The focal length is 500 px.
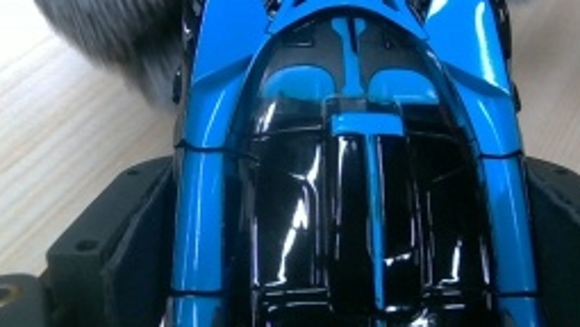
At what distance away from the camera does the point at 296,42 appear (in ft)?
0.289

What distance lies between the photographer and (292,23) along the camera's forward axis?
8.8 centimetres

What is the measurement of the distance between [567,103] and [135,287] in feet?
0.672

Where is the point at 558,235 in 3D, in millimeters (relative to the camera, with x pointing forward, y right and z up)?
(73, 40, -11)

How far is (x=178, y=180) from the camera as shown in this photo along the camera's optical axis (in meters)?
0.081

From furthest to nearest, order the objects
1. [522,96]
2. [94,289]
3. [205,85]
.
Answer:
[522,96] → [205,85] → [94,289]

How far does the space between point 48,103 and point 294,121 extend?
0.495ft

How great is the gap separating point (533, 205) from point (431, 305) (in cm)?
2.5

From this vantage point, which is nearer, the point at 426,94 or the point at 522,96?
the point at 426,94

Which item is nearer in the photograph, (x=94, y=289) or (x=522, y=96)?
(x=94, y=289)

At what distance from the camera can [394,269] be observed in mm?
73

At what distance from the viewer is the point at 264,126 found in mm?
81

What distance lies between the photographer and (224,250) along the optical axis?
0.252 feet

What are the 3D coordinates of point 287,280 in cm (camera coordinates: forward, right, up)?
(7.4, 0.0, -1.7)

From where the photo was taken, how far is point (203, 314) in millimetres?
72

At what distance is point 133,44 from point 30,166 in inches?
2.92

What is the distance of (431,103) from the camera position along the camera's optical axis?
0.084m

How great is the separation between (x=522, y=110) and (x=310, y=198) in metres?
0.164

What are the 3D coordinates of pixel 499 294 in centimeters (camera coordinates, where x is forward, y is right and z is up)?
(7.5, 3.2, -2.0)

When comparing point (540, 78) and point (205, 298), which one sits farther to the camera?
point (540, 78)

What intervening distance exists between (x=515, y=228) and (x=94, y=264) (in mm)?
62

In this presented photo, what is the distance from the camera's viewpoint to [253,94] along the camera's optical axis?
0.083 m

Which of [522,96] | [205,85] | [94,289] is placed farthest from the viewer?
[522,96]
